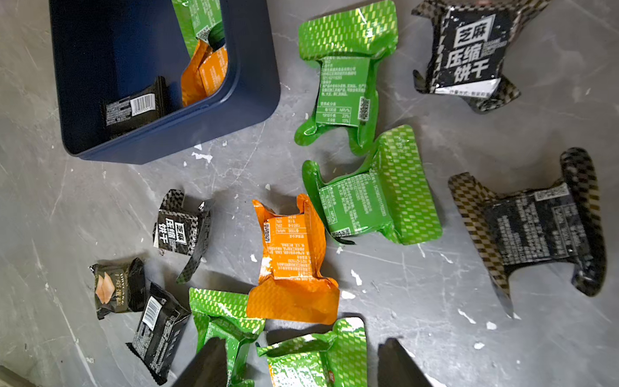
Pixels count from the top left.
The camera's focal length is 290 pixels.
Give the pixel coordinates of the table.
Answer: x=549, y=375
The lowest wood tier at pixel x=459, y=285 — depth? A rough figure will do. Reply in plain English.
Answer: I don't see the lowest wood tier anywhere in the frame.
